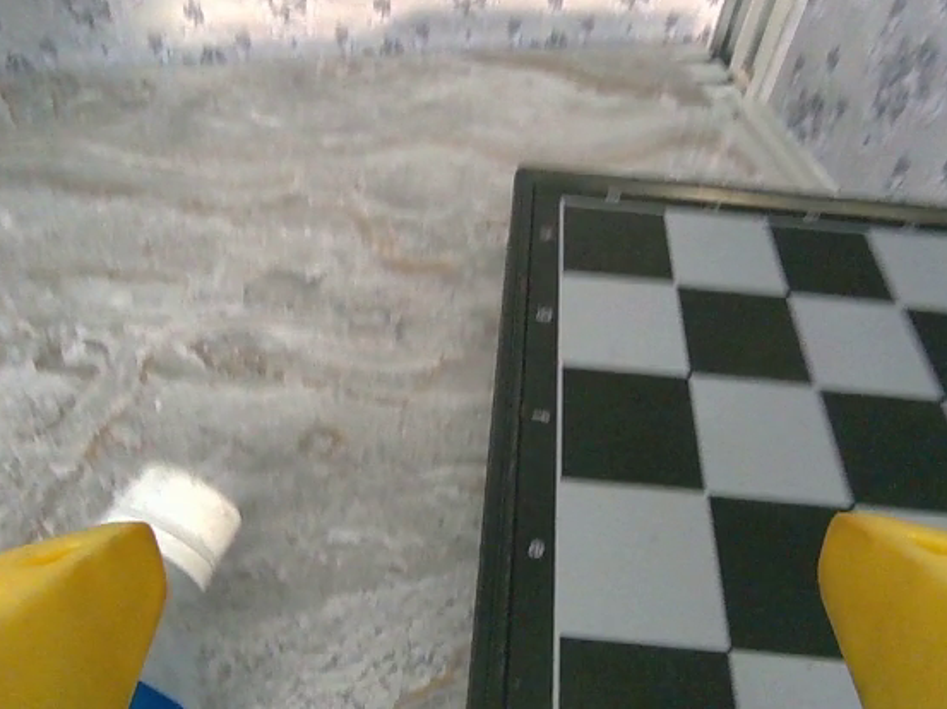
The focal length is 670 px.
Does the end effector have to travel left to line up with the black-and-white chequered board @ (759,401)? No
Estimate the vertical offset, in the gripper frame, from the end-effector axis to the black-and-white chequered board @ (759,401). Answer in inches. Down by 1.7 inches
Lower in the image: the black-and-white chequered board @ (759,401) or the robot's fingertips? The robot's fingertips
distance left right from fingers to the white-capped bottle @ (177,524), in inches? Left by 3.1 inches
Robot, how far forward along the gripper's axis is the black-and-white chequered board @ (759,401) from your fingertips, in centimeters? 10.0 centimeters
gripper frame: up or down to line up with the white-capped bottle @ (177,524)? Down
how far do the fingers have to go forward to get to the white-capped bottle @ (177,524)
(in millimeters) 59 millimeters
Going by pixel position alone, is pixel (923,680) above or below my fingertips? Below
